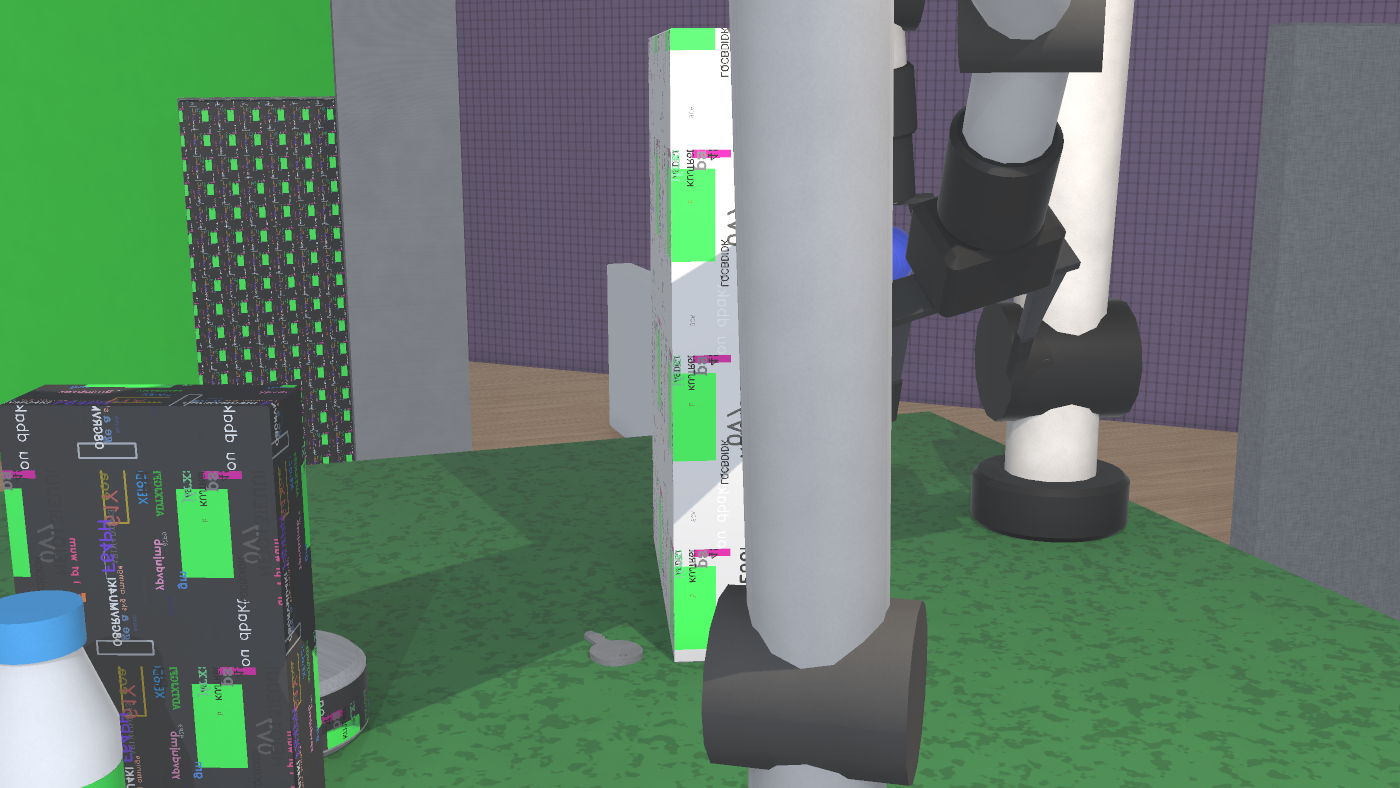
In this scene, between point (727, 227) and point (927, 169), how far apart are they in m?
3.480

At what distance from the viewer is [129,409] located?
522 millimetres

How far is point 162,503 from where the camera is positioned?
1.737 feet

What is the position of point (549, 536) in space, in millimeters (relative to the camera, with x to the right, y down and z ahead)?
(-97, 92, 962)

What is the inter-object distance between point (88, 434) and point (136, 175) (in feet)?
12.171

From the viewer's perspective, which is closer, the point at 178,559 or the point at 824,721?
the point at 824,721

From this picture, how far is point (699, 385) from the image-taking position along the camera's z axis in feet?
2.380

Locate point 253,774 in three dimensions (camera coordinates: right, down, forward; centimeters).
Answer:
(-16.6, 14.1, 55.1)

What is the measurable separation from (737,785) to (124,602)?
257 millimetres

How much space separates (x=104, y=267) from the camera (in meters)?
3.883

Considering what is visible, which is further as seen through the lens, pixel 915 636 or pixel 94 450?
pixel 94 450

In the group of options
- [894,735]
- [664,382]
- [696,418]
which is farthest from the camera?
[664,382]

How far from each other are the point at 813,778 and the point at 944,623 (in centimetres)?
40.4

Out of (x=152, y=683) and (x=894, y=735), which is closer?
(x=894, y=735)

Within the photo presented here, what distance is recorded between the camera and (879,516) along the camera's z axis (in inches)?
15.79

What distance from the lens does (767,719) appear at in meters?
0.410

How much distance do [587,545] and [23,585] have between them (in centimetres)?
44.2

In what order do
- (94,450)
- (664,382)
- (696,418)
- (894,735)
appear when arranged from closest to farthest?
(894,735) → (94,450) → (696,418) → (664,382)

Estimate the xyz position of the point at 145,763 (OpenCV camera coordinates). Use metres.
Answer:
(-0.206, 0.137, 0.551)

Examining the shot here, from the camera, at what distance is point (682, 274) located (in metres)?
0.713

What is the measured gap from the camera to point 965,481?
1086 millimetres

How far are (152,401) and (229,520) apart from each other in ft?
0.166

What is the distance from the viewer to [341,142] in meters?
2.795
